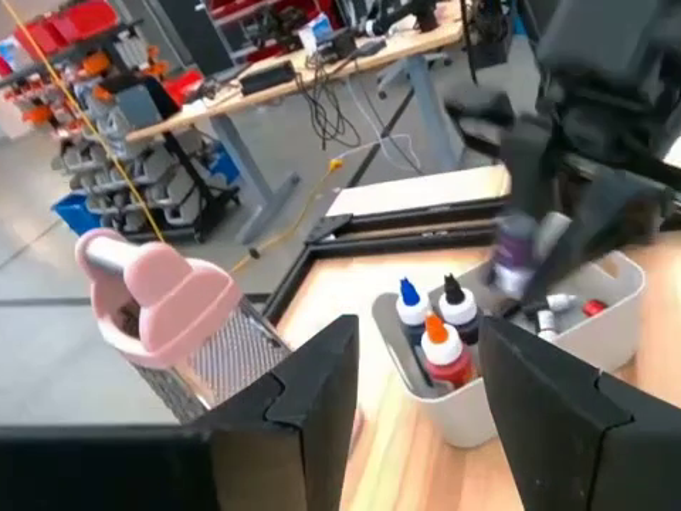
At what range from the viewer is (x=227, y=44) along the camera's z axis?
15.977ft

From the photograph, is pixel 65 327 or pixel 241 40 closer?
pixel 65 327

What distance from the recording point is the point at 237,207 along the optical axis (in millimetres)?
3244

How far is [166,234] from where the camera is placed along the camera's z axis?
3.090 meters

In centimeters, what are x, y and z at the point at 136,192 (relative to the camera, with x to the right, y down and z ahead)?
(-121.1, -37.7, 285.8)

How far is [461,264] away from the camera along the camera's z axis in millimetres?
526

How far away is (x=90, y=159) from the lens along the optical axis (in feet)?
9.734

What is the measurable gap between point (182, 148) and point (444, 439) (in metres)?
2.871

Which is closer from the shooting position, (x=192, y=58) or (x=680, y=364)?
(x=680, y=364)

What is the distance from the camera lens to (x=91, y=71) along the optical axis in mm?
2518

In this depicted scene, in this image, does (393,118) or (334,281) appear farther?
(393,118)

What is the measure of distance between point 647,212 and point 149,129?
2.594 meters

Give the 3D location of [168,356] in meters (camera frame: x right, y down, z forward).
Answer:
(-0.106, 0.063, 0.294)

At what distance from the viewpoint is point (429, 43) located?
1.672 metres

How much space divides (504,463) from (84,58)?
9.361ft

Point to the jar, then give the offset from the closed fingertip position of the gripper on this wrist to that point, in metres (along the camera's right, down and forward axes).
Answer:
(519,259), offset (0.074, -0.018, 0.125)

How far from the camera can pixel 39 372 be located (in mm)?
2533

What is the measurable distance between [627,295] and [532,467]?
13.48 inches
